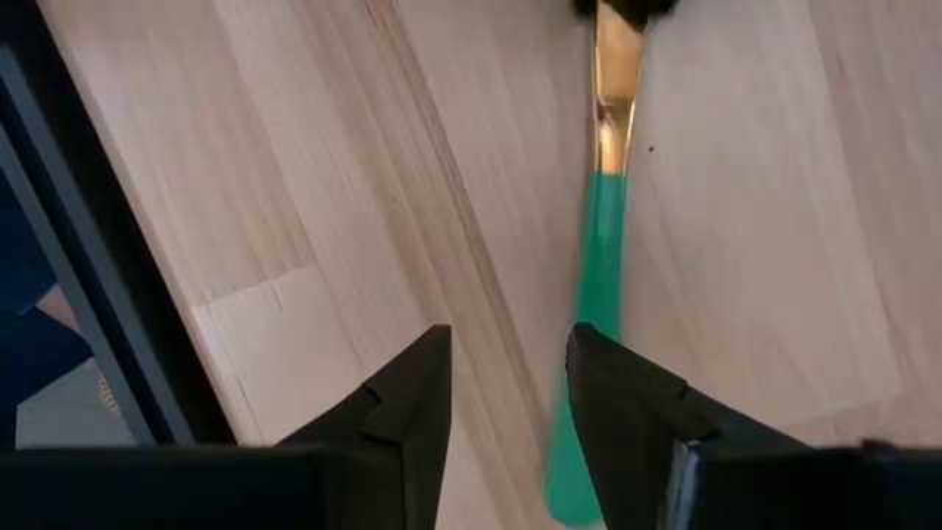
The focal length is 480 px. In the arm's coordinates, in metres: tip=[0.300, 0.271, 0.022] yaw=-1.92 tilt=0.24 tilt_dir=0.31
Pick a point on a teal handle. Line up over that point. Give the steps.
Teal handle: at (596, 280)
Where the gripper would land: (521, 315)
Offset right in the image ≈ 0.021 m
Offset up in the image ≈ 0.011 m
Image right, in the arm's axes = (cos(yaw), sin(yaw)) = (cos(-1.92), sin(-1.92)) = (-0.342, -0.940)
Image up, in the arm's axes = (-sin(yaw), cos(yaw)) = (0.940, -0.342)
Move = offset right × image right + offset up × image up = 0.021 × (-0.342, -0.940) + 0.011 × (0.940, -0.342) = (0.003, -0.024) m
Target = tip + move = (0.300, 0.271) + (0.003, -0.024) = (0.303, 0.247) m
Distance to move = √(0.003² + (-0.024)²) = 0.024 m
Lined up before moving (within 0.02 m)? 0.024 ≥ 0.02, so no
